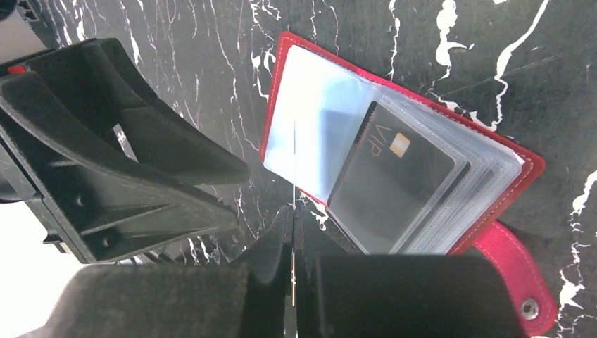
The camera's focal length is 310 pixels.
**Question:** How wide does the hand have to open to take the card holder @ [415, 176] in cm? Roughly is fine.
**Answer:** roughly 10 cm

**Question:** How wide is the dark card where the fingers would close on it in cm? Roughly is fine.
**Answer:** roughly 6 cm

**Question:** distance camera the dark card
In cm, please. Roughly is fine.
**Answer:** roughly 16 cm

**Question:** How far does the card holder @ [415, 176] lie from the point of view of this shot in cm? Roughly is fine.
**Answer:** roughly 15 cm

